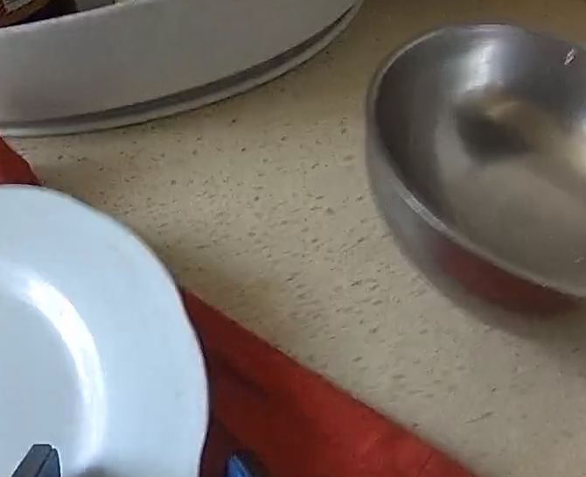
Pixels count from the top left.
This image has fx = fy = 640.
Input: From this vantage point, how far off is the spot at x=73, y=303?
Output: 16 cm or so.
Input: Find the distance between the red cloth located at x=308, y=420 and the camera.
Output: Its depth is about 17 cm.
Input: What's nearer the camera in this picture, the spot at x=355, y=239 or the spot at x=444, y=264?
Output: It's the spot at x=444, y=264.
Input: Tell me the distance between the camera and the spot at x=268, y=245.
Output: I'd estimate 22 cm.
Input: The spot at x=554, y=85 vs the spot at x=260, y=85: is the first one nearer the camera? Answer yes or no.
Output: Yes
